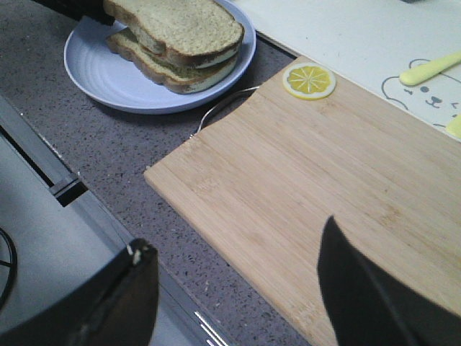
Is the bread at pixel (180, 79) within a radius of 17 inches around the gripper fingertips? Answer: yes
Which side of the fingers is the wooden cutting board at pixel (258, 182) on, and how far over? Answer: Close to 1 inch to the right.
What's the depth of the wooden cutting board in this frame? Answer: Close to 13 inches.
